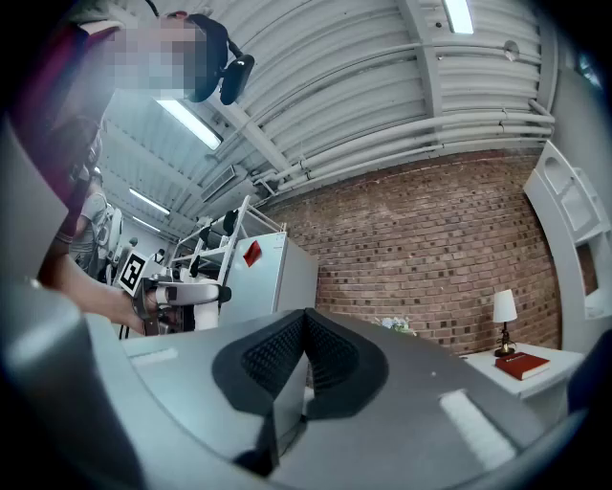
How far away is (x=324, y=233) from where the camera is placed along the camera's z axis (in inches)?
59.50

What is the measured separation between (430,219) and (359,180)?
2.903ft

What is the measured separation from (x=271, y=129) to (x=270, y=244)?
152.5 centimetres

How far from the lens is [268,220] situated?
1661 mm

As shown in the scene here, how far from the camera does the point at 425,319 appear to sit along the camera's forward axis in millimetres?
752

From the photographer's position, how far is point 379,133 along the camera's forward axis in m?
1.064

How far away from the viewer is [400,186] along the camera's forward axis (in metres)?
1.232

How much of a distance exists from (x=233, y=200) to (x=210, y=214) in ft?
5.687

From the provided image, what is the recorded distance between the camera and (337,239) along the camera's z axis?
1398 mm

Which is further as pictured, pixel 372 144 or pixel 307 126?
pixel 307 126

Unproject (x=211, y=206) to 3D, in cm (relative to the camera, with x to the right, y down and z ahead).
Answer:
(-191.1, -74.2, 259.2)

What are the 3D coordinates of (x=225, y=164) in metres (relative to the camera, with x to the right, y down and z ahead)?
(-1.334, -1.300, 2.039)

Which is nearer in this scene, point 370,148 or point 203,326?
point 203,326

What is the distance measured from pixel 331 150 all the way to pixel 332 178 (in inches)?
16.28

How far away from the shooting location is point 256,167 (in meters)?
2.090

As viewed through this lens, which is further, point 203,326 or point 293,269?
point 293,269

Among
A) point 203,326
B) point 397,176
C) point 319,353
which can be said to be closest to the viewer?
point 319,353

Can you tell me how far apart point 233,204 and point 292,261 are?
6.995ft

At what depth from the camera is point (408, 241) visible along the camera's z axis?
1019 mm

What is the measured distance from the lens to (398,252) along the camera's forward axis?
1039 mm

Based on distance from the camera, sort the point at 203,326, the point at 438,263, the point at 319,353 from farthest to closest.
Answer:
the point at 438,263
the point at 203,326
the point at 319,353

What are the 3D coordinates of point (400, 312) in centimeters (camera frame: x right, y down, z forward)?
(67.1, 49.7, 86.6)

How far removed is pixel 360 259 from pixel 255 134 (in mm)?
1810
